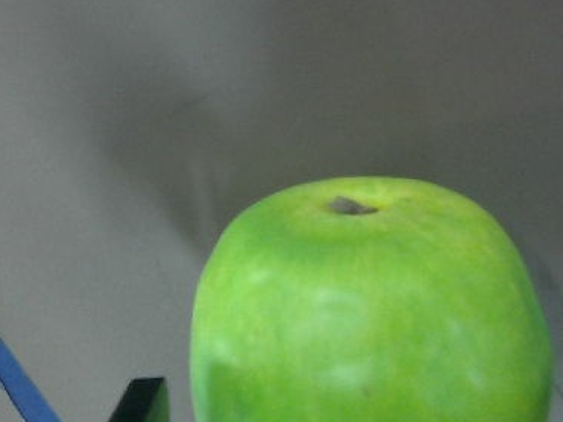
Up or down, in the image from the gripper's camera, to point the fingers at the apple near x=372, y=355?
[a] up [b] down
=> a
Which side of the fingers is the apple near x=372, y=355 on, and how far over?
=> 0.3 cm to the left
